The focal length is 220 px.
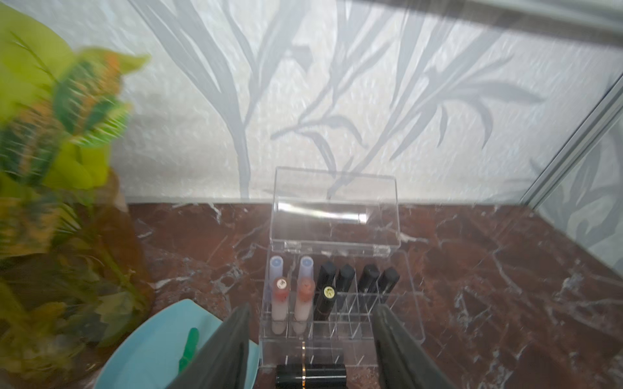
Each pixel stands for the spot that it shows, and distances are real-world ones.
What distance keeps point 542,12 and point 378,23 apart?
266 millimetres

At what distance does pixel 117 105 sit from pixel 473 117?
61.6cm

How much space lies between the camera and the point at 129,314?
0.26m

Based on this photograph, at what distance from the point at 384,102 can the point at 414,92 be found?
0.06 meters

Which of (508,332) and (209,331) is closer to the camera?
(209,331)

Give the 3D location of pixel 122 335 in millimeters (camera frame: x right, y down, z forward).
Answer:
(-215, 153, 249)

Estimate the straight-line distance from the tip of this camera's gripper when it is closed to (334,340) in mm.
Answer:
232

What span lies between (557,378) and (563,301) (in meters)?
0.16

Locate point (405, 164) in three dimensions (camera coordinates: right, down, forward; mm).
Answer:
(232, -67, 533)

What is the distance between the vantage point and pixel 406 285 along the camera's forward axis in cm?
36.4

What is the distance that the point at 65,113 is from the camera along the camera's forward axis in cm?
15.7

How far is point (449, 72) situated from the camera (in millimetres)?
428

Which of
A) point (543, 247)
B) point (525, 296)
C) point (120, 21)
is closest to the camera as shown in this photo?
point (120, 21)

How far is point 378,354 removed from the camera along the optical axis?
86 mm

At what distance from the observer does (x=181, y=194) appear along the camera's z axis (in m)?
0.48

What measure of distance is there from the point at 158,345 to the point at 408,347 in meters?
0.31

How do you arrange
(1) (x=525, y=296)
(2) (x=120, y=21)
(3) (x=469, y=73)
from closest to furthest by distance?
(2) (x=120, y=21), (1) (x=525, y=296), (3) (x=469, y=73)

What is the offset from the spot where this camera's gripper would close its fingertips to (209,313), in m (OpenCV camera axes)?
(-0.133, 0.099, 0.194)

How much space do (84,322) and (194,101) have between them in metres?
0.32

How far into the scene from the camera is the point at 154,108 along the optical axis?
0.38 m

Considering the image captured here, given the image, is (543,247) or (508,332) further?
(543,247)

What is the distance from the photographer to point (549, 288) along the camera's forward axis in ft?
1.30

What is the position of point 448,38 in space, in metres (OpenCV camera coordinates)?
(0.250, -0.263, 0.394)

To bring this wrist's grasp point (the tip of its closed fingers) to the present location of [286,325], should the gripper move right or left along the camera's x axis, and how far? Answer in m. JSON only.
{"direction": "left", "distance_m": 0.030}

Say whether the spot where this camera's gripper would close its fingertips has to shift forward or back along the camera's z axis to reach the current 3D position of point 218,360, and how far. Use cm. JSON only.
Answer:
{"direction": "back", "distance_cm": 3.0}

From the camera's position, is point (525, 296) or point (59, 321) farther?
point (525, 296)

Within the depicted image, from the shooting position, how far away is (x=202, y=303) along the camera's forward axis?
302 mm
